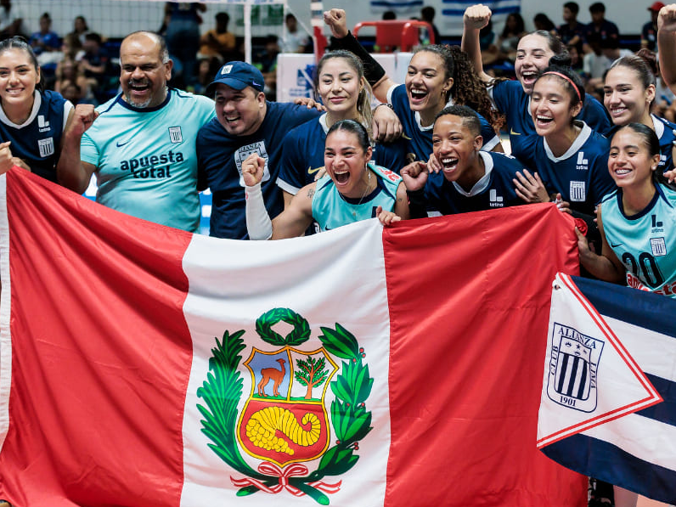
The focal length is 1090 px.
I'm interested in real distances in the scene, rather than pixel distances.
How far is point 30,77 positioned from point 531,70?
244cm

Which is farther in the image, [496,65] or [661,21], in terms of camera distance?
[496,65]

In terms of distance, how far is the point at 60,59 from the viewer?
1880cm

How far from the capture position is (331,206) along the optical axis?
16.4ft

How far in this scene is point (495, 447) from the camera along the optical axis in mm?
4486

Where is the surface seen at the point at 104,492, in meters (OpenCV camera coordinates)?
(-1.06, 1.09, 5.08)

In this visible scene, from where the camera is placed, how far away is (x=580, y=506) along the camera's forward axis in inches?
172

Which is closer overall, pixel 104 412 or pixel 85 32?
pixel 104 412

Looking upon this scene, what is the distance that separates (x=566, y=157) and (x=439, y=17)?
13194 mm

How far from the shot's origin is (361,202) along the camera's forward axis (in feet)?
16.2

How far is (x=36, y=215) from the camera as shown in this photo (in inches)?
208

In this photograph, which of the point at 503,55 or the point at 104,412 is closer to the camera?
the point at 104,412

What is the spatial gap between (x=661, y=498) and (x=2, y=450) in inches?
119

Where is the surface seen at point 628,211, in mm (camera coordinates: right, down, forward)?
(1180, -173, 4393)

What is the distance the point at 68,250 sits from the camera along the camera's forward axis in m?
5.23

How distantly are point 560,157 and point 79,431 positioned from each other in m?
2.53

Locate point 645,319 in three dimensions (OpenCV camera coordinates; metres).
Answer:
(1.18, 0.25, 4.13)

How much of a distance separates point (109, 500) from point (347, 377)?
128 cm

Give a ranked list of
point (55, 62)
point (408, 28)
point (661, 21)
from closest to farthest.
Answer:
point (661, 21) < point (408, 28) < point (55, 62)

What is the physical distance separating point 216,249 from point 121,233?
0.48 meters

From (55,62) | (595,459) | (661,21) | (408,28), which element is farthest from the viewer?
(55,62)

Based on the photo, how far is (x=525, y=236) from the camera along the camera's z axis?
176 inches

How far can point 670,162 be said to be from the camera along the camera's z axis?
185 inches
